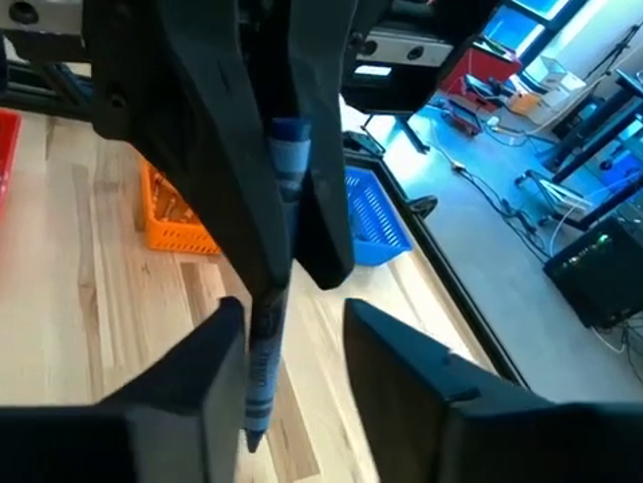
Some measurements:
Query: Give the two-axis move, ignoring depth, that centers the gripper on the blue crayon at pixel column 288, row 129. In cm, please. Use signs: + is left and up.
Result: +0.5, +4.6
